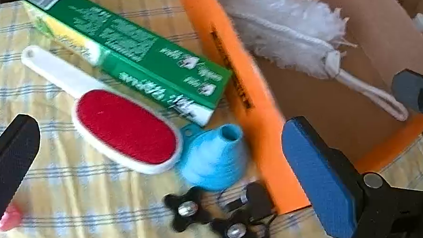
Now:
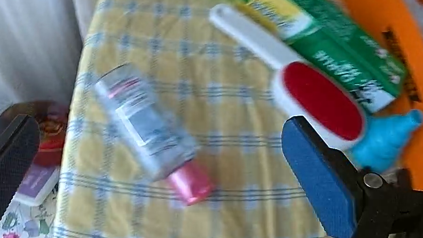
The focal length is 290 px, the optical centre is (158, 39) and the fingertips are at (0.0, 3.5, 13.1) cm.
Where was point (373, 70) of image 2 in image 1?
[174, 85]
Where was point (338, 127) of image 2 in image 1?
[141, 151]
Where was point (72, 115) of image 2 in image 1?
out of view
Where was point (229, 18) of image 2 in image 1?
[38, 57]
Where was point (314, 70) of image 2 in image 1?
[115, 94]
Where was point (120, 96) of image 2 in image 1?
out of view
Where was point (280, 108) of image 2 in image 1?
[84, 138]
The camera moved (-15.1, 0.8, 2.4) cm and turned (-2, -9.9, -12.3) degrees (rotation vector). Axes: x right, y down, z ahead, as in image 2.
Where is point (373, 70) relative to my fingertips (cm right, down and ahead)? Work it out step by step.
In image 1: (174, 85)
Lens distortion: too large to triangulate
Depth ≈ 21.1 cm
Right of the camera ≈ 19.7 cm
Down from the camera ≈ 2.8 cm
From the fingertips = (right, down, depth) - fingertips = (19.7, 2.8, 21.1) - (0.0, 3.5, 13.1) = (19.7, -0.7, 8.0) cm
Between the fingers? no
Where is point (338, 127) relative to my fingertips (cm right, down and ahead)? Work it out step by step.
In image 1: (141, 151)
Lens distortion: too large to triangulate
Depth ≈ 20.2 cm
Right of the camera ≈ 15.1 cm
Down from the camera ≈ 7.4 cm
From the fingertips = (right, down, depth) - fingertips = (15.1, 7.4, 20.2) - (0.0, 3.5, 13.1) = (15.1, 3.9, 7.1) cm
Between the fingers? no
